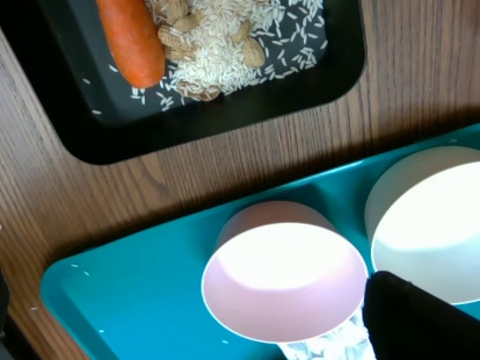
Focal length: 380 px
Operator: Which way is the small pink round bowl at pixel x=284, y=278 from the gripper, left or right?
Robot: right
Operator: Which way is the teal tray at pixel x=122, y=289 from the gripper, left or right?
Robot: left
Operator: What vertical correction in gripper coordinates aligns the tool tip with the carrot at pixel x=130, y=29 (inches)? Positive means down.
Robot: -1.6
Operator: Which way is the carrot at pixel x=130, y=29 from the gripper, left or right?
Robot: left
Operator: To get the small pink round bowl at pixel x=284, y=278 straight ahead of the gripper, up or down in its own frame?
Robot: down
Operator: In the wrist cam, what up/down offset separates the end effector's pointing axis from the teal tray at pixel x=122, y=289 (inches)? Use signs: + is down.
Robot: +7.7
